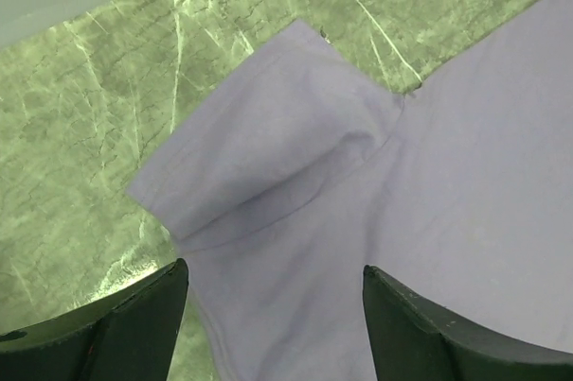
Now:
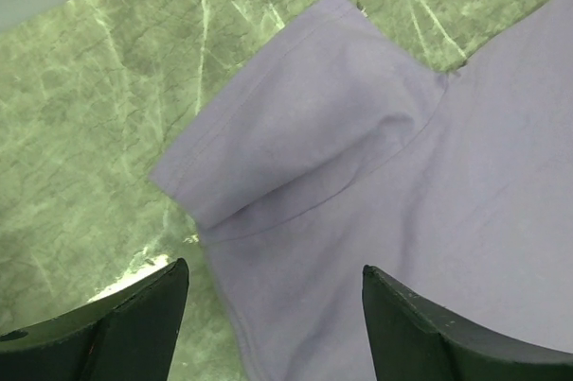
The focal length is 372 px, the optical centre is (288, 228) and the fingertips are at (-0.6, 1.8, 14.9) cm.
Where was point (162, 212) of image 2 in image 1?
[138, 223]
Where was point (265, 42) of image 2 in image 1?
[236, 65]
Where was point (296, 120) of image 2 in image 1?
[264, 137]
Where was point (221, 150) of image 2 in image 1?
[194, 165]
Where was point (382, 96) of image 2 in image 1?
[344, 116]
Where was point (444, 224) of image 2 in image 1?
[405, 233]
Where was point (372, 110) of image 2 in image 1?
[335, 128]
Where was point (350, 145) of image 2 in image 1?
[315, 160]
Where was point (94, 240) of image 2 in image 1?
[73, 251]
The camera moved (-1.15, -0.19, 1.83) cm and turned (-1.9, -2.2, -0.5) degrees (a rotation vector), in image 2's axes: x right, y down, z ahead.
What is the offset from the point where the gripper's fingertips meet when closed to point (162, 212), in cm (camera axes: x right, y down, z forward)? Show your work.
Same point in image 1: (138, 223)
Lens distortion: small
With the camera's turn undone = (138, 223) rotated by (1.9, 2.2, 0.5) degrees = (154, 210)
Parallax in x = 154 - 162 = -8 px, too small to triangulate
Estimated depth ≈ 23.9 cm
Right of the camera = (x - centre x) * depth / focal length = (162 - 288) * 23.9 / 372 = -8.1 cm
Down from the camera = (y - centre y) * depth / focal length = (212 - 228) * 23.9 / 372 = -1.0 cm
From the fingertips = (right, down, depth) - fingertips = (-8.1, -1.0, 23.9) - (-0.6, 1.8, 14.9) = (-7.5, -2.8, 9.0) cm
If I closed now, would that point be between the fingertips? no
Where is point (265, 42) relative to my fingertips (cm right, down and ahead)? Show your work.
Same point in image 1: (236, 65)
Lens distortion: small
With the camera's turn undone = (236, 65) rotated by (1.9, 2.2, 0.5) degrees = (251, 50)
Parallax in x = 251 - 265 = -14 px
Pixels from centre = 251 - 288 = -37 px
Depth = (focal length * move right - pixels from centre * move ahead) / parallax = (372 * (-1.15) - (-37) * 1.83) / (-14) = (-427.8 - (-67.71)) / (-14) = -360.09 / (-14) = 25.7 cm
Right of the camera ≈ -1.6 cm
Down from the camera ≈ -13.0 cm
From the fingertips = (right, down, depth) - fingertips = (-1.6, -13.0, 25.7) - (-0.6, 1.8, 14.9) = (-1.0, -14.8, 10.8) cm
If I closed now, would that point be between the fingertips? no
